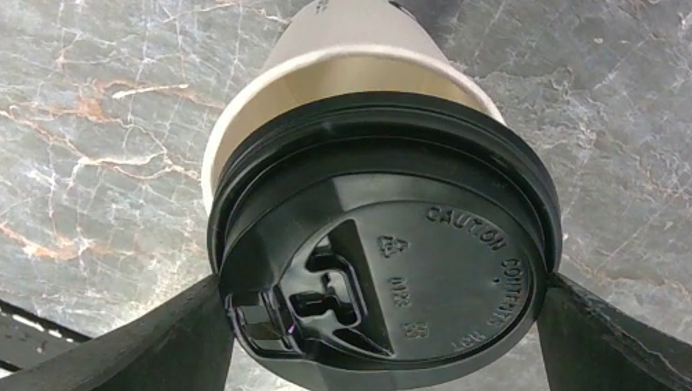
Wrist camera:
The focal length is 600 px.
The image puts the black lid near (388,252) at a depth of 13.3 centimetres.
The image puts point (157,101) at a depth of 27.4 centimetres.
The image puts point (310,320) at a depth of 14.4 centimetres.
